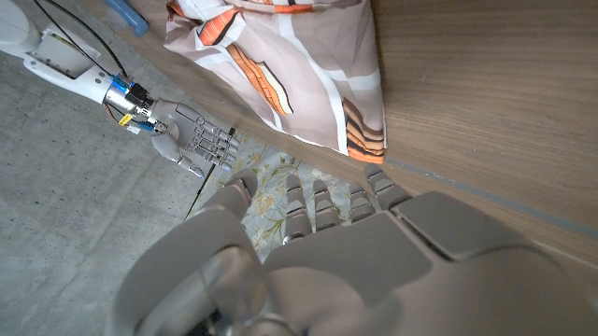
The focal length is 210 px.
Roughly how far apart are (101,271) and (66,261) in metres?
0.14

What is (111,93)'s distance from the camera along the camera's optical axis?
1.252 feet

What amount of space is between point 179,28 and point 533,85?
1.313 feet

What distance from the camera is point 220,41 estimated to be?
0.26m

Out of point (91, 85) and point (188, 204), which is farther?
point (188, 204)

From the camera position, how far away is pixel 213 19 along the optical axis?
24.1cm

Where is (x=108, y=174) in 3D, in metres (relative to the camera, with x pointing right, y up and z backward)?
(-0.742, -0.002, -0.830)

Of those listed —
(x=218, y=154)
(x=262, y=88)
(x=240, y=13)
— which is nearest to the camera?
(x=240, y=13)

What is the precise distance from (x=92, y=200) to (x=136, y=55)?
546mm

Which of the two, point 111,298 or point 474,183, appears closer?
point 474,183

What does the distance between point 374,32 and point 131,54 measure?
94.4 centimetres

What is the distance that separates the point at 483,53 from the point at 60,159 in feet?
3.56

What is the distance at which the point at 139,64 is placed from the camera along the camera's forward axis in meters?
0.80

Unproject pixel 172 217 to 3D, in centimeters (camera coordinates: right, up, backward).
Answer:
(-64.6, -21.1, -109.9)

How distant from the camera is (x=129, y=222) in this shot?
953 millimetres

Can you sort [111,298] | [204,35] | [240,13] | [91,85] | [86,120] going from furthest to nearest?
[111,298] > [86,120] > [91,85] > [204,35] > [240,13]

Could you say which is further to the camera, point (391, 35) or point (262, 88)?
point (262, 88)

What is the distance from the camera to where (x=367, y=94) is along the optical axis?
0.710 ft

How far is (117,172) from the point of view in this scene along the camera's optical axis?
0.85 meters

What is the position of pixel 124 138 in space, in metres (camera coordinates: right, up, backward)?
(-0.674, 0.128, -0.825)

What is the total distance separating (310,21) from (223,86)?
421mm

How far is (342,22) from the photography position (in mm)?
157

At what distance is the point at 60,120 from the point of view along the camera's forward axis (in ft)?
2.22
